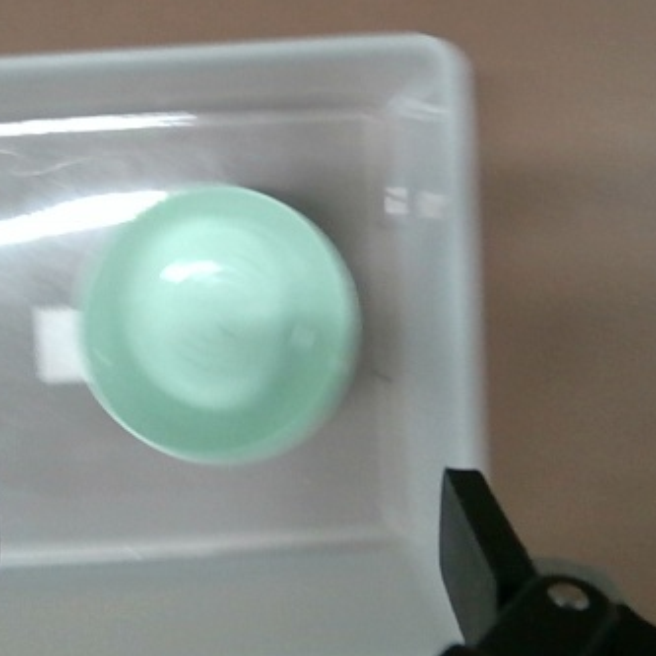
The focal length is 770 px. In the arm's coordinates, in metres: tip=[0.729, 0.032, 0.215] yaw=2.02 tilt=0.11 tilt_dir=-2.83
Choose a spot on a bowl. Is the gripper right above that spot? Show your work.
Bowl: pixel (217, 322)
Going straight down, the gripper lands at: (240, 362)
Offset right in the image ≈ -0.011 m
Offset up in the image ≈ 0.020 m
Image right, in the arm's axes = (cos(yaw), sin(yaw)) = (cos(2.02), sin(2.02)) = (-0.434, 0.901)
Image up, in the arm's axes = (-sin(yaw), cos(yaw)) = (-0.901, -0.434)
Move = offset right × image right + offset up × image up = -0.011 × (-0.434, 0.901) + 0.020 × (-0.901, -0.434) = (-0.013, -0.019) m
New position = tip + move = (0.729, 0.032) + (-0.013, -0.019) = (0.716, 0.013) m
Length of the move = √((-0.013)² + (-0.019)²) = 0.023 m
Lined up (within 0.02 m)? 0.023 ≥ 0.02, so no
